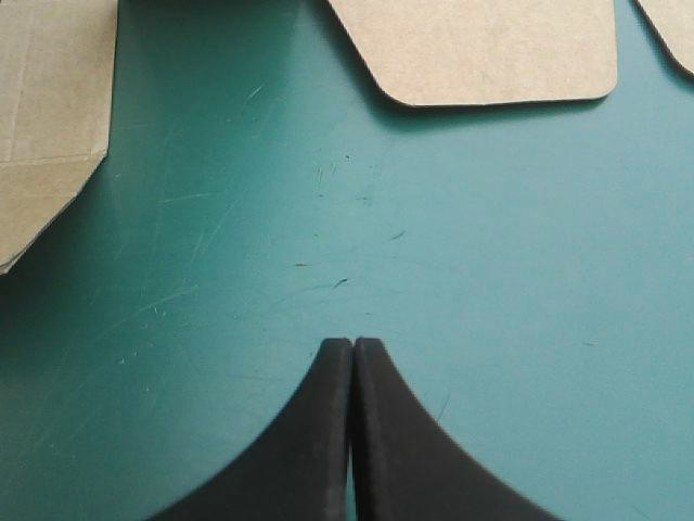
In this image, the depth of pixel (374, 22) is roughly 28.4 centimeters.
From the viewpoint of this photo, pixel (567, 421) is 20.6 centimeters away.
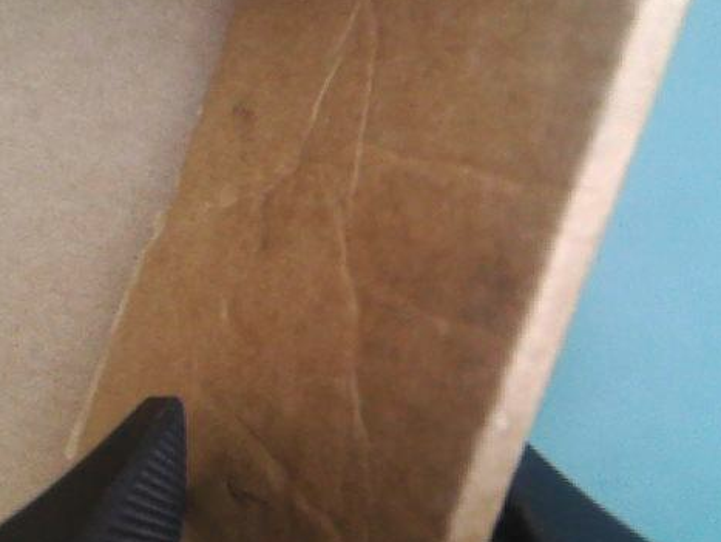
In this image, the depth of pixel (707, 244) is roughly 18.2 centimeters.
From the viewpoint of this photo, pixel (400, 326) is 9.6 centimeters away.
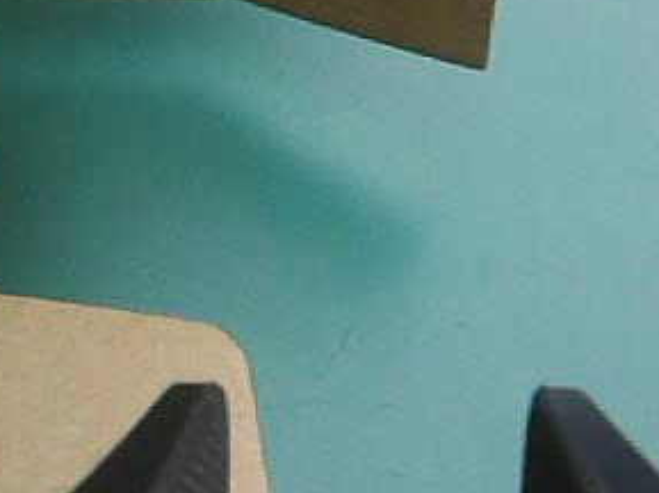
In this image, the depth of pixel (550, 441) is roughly 10.7 centimeters.
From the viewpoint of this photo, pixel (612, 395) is 36.2 centimeters away.
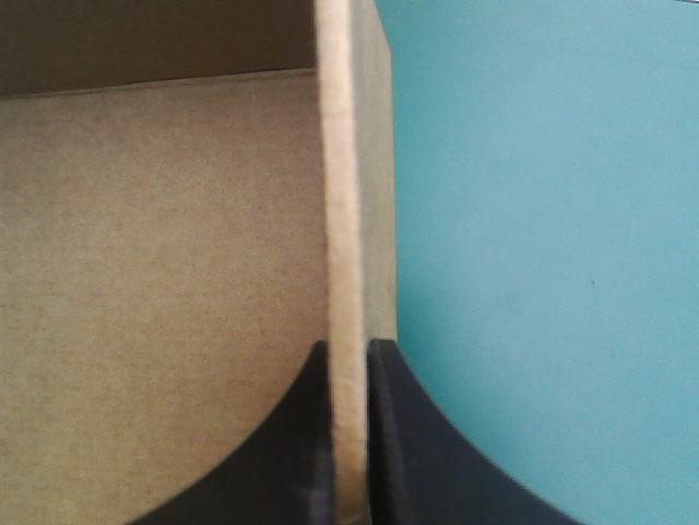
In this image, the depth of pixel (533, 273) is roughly 34.6 centimeters.
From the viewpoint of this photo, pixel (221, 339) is 18.8 centimeters away.
